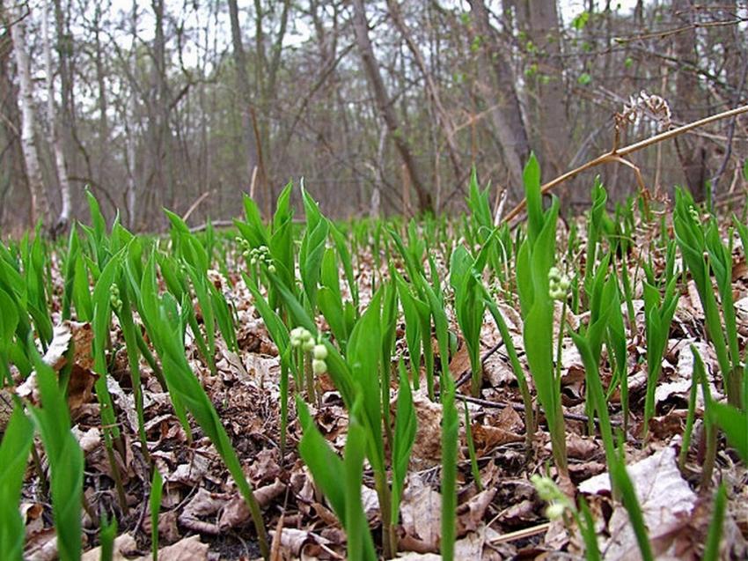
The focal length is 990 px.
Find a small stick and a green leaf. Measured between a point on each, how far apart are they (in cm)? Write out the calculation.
Small stick: at (521, 534), depth ≈ 60.9 cm
Green leaf: at (402, 441), depth ≈ 58.0 cm
Offset in the image plane ≈ 9.6 cm
Depth offset = 60.9 − 58.0 = 2.9 cm
Total distance = √(offset in the image plane² + depth offset²) = √(9.6² + 2.9²) = 10.0 cm
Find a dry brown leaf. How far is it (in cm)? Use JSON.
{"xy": [653, 502], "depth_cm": 59.9}
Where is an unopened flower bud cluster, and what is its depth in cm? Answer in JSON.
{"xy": [311, 348], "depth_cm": 57.5}
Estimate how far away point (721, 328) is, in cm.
69.5
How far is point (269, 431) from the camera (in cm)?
79.9
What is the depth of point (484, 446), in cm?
74.2
